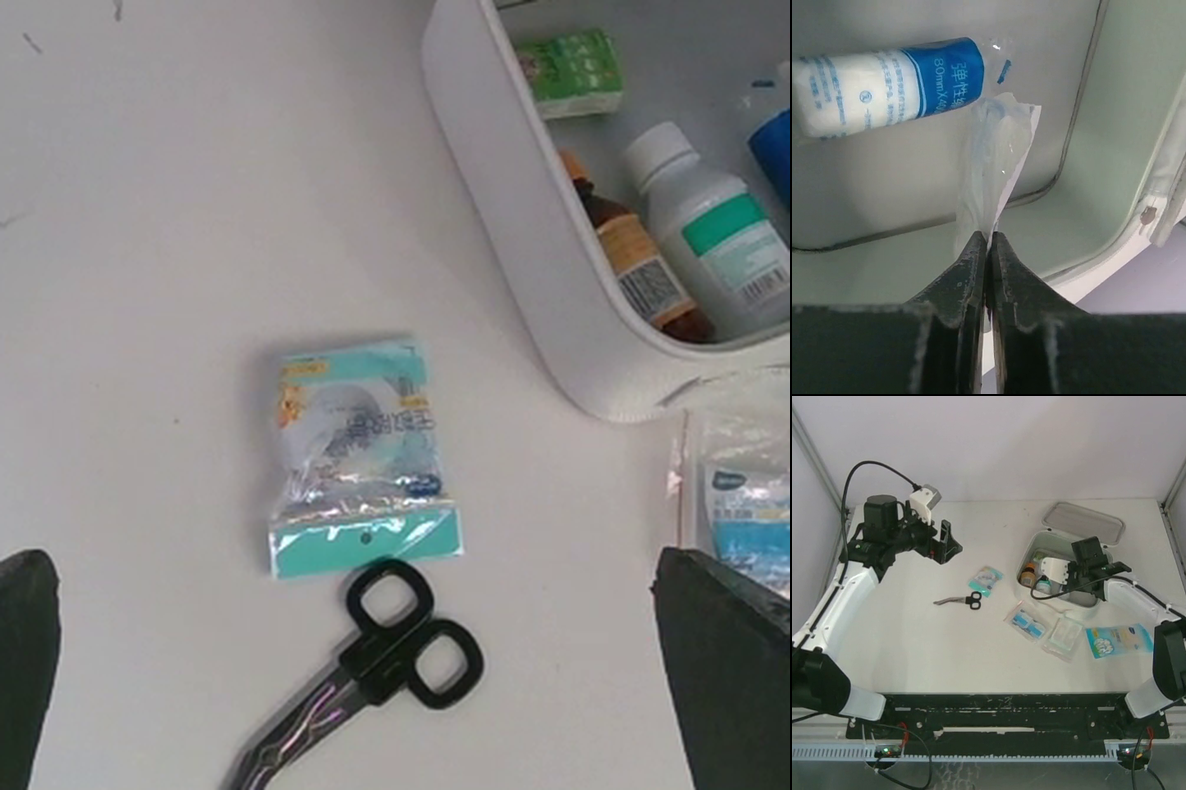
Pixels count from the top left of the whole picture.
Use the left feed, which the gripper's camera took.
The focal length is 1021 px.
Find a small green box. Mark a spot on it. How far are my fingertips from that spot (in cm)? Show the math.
Where the fingertips would meet: pixel (357, 574), depth ~ 14.9 cm
Small green box: pixel (572, 71), depth ~ 44.9 cm
Ahead = object depth - fingertip depth = 44.9 - 14.9 = 30.0 cm
Right of the fingertips ~ 9.1 cm
Down from the fingertips ~ -18.7 cm
Total distance = sqrt(ahead**2 + right**2 + down**2) = sqrt(30.0**2 + 9.1**2 + (-18.7)**2) = 36.5 cm
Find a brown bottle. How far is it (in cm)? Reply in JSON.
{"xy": [623, 260], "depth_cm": 40.4}
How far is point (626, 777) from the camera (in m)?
0.40
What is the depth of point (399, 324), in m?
0.44
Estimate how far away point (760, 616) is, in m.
0.11
